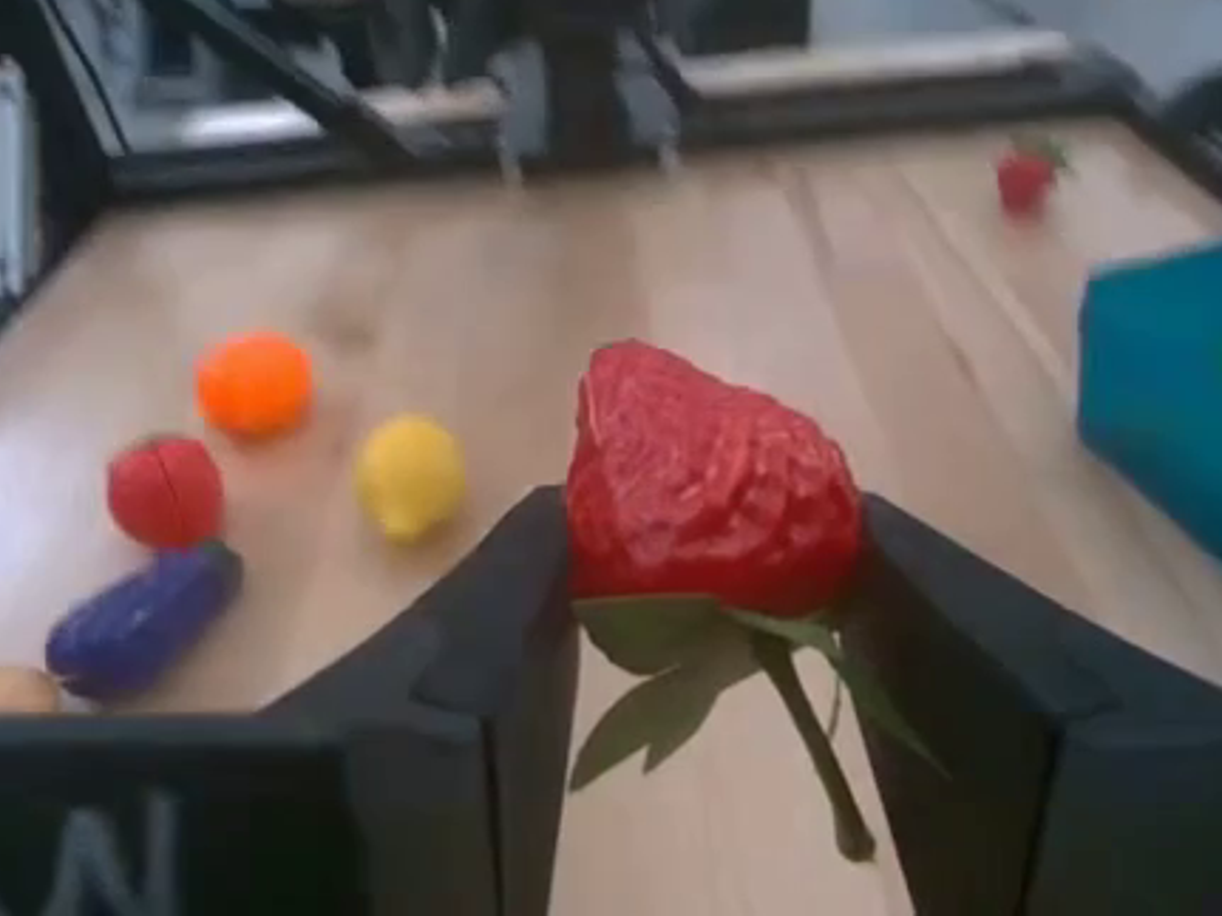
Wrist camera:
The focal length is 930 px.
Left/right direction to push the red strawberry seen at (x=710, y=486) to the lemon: left.
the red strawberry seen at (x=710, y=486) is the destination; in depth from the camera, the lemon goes closer
